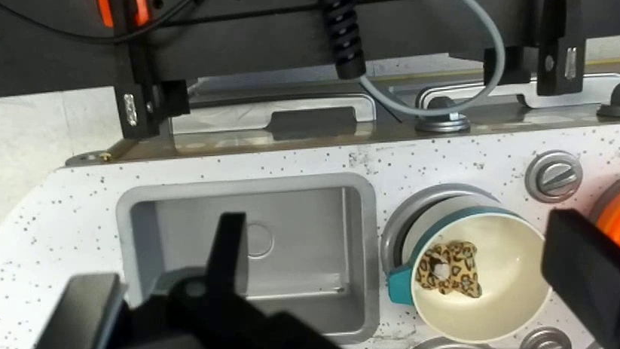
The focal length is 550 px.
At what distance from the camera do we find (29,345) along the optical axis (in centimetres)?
57.4

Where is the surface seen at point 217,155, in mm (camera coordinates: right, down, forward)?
(-88, -18, 524)

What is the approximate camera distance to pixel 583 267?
0.142 metres

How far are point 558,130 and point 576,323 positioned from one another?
0.708 ft

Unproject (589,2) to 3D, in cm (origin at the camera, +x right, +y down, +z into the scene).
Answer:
(19.6, -12.1, 38.8)

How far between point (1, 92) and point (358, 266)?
1.208ft

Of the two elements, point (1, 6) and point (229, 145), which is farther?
point (229, 145)

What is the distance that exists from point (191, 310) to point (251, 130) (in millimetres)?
544

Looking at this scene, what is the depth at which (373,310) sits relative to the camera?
57.5cm

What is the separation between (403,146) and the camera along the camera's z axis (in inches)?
20.88

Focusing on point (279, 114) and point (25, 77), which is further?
point (279, 114)

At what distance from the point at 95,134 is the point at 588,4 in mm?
951

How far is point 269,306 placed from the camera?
64.1 cm

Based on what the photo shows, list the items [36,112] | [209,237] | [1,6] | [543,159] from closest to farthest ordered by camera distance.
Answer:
[1,6]
[543,159]
[209,237]
[36,112]

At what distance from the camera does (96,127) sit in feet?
3.602

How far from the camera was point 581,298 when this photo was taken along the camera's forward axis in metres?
0.143

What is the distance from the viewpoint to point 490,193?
54.5cm

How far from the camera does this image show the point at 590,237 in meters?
0.140

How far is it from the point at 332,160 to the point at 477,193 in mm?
143

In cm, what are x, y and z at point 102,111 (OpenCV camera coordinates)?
(-41.0, -12.6, 108.9)

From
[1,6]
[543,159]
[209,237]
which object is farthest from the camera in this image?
[209,237]

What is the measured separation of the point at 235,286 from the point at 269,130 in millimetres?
521

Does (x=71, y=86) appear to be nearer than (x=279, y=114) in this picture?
Yes
